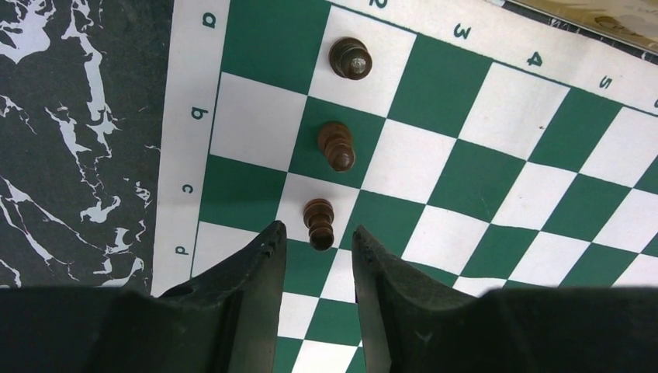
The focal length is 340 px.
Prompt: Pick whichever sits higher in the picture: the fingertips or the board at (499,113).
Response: The board at (499,113).

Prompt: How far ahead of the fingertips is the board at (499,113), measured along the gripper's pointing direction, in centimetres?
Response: About 4.4 centimetres.

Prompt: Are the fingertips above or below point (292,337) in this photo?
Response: Above.

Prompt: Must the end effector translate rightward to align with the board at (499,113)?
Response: Yes.

